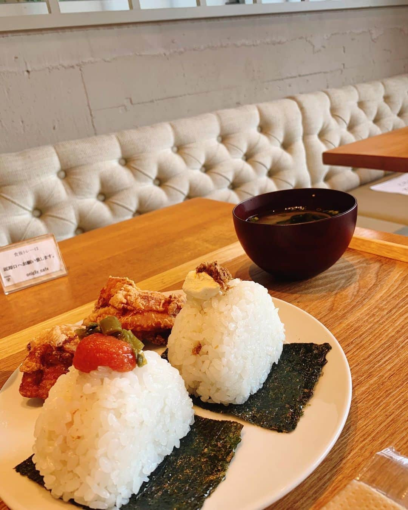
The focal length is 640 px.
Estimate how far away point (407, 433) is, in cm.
38.9
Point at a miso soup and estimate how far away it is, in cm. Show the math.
Position in the image: (291, 216)
Edge pixels: (246, 220), (338, 212)
Apparent span = √((338 − 246)² + (220 − 212)²) = 92 px
Real span ≈ 8.2 cm
Distance = focal length × real span ÷ apparent span = 640 × 8.2 ÷ 92 = 57.0 cm
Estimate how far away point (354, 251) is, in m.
0.595
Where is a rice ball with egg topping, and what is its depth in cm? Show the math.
Position in the image: (225, 337)
Edge pixels: (224, 403), (226, 269)
Apparent span = √((226 − 224)² + (403 − 269)²) = 134 px
Real span ≈ 9.0 cm
Distance = focal length × real span ÷ apparent span = 640 × 9.0 ÷ 134 = 43.0 cm
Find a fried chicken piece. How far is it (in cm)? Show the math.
Position in the image: (138, 309)
Edge pixels: (99, 298), (173, 320)
Apparent span = √((173 − 99)² + (320 − 298)²) = 77 px
Real span ≈ 6.1 cm
Distance = focal length × real span ÷ apparent span = 640 × 6.1 ÷ 77 = 50.7 cm
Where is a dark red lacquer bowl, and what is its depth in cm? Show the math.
Position in the image: (298, 237)
Edge pixels: (238, 238), (355, 224)
Apparent span = √((355 − 238)² + (238 − 224)²) = 118 px
Real span ≈ 9.7 cm
Distance = focal length × real span ÷ apparent span = 640 × 9.7 ÷ 118 = 52.6 cm
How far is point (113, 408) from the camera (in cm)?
37.8
